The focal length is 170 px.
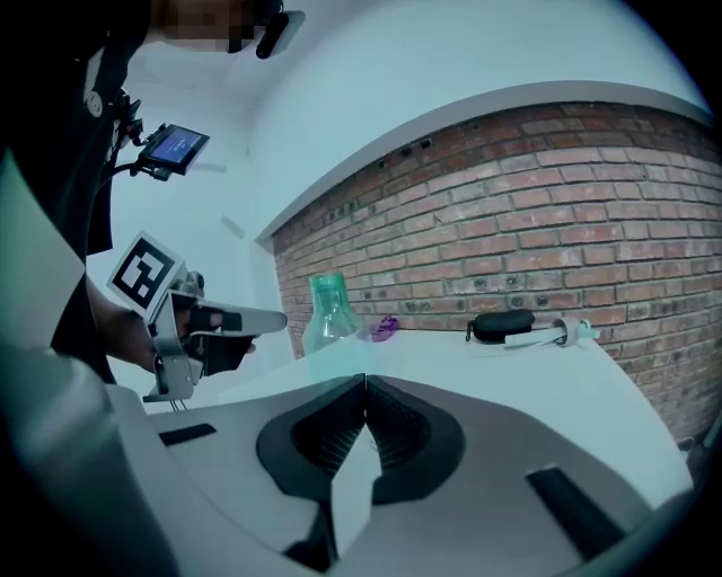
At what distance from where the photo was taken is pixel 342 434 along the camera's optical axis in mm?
76

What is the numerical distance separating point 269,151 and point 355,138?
0.843 metres

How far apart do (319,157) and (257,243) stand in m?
0.879

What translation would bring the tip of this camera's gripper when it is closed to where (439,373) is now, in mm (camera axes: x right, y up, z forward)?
(163, -112, 206)

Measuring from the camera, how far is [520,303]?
15.24 inches

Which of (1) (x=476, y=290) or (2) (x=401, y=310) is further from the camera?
(2) (x=401, y=310)

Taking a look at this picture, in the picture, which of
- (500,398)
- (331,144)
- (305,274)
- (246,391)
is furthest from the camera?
(305,274)

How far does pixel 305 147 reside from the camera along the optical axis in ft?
2.131

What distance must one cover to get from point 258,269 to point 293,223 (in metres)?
0.480

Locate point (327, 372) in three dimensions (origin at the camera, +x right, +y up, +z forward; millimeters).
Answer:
(-57, -129, 259)

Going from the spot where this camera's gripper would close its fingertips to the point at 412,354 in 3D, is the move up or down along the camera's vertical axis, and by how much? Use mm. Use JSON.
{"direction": "down", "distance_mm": 110}

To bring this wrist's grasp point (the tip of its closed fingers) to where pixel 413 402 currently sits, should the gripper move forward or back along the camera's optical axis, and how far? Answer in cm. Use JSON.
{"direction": "back", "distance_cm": 3.7}

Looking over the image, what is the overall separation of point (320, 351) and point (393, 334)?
39.4 centimetres

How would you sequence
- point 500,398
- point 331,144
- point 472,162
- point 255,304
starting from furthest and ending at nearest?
point 255,304
point 331,144
point 472,162
point 500,398

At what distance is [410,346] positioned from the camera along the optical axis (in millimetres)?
479

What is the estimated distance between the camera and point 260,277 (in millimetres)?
1196

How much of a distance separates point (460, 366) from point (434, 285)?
0.296 m

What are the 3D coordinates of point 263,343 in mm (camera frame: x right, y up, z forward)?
(-793, -399, 1214)

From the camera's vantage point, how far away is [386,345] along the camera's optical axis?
52.2 cm

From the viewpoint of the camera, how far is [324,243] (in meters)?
0.861

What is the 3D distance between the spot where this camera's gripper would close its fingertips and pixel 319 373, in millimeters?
190

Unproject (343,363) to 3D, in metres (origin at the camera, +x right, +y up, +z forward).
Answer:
(-0.031, -0.112, 0.258)

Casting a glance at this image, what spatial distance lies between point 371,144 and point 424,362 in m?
0.675

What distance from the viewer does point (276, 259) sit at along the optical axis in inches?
48.94

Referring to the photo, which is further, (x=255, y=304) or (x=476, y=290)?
(x=255, y=304)

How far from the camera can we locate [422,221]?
0.538 meters

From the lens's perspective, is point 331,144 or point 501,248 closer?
point 501,248
